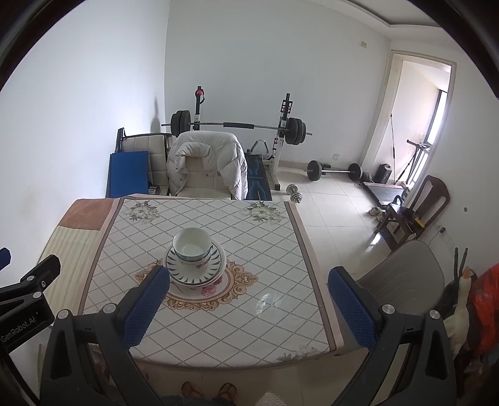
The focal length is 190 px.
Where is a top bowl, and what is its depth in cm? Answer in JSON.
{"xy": [191, 243], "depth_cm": 57.3}
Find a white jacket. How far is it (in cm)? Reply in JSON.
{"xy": [220, 151], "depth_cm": 123.2}
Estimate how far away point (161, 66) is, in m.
1.540
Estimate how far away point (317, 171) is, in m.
2.324
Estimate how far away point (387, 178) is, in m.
2.589
